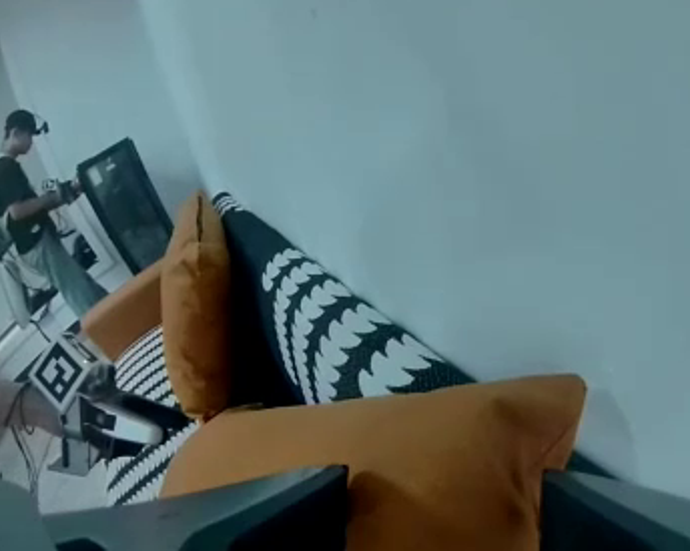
For this image, determine the depth of the surface at column 378, row 111.
17.1 centimeters
Okay, the surface at column 608, row 293 versus the surface at column 321, row 367: which one's closer to the camera?
the surface at column 608, row 293
Figure out the depth difference between the surface at column 546, row 351 and the closer surface at column 618, row 85
6.0 centimeters
